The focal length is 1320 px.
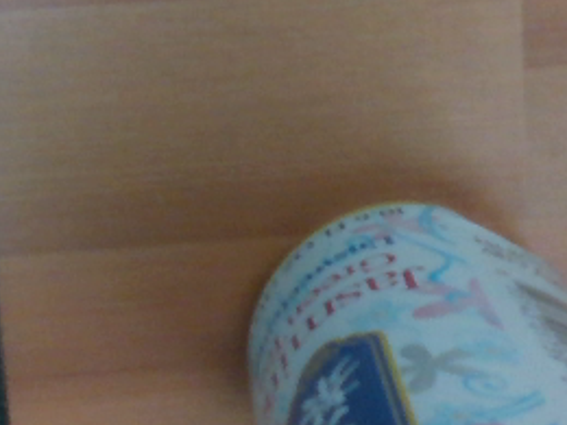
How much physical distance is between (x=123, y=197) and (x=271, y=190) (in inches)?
1.02

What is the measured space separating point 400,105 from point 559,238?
0.037 m

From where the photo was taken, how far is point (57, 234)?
229 millimetres

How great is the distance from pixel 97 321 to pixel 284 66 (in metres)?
0.056

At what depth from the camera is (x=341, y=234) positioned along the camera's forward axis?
0.220m

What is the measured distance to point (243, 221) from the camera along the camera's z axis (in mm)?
231

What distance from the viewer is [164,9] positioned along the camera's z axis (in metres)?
0.220

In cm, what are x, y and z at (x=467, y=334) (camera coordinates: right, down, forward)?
(2.3, 1.5, 17.2)

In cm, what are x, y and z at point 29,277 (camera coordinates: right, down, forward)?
(-4.4, 1.1, 23.0)

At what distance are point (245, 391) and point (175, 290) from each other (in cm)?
2.3

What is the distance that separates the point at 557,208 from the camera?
0.775 ft

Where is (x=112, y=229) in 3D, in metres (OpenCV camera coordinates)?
(-0.030, 0.003, 0.230)

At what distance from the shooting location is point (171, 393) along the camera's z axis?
239mm

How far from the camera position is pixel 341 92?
0.745ft

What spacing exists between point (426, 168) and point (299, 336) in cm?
5.0

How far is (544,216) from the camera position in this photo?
236mm

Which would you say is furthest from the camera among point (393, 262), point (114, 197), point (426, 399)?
point (114, 197)

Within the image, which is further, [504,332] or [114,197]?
[114,197]

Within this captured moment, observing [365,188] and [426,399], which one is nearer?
[426,399]

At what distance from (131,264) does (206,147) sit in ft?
0.081

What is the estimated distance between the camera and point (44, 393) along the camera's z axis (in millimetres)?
236

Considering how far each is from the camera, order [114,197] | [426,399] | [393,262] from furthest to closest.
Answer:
[114,197]
[393,262]
[426,399]
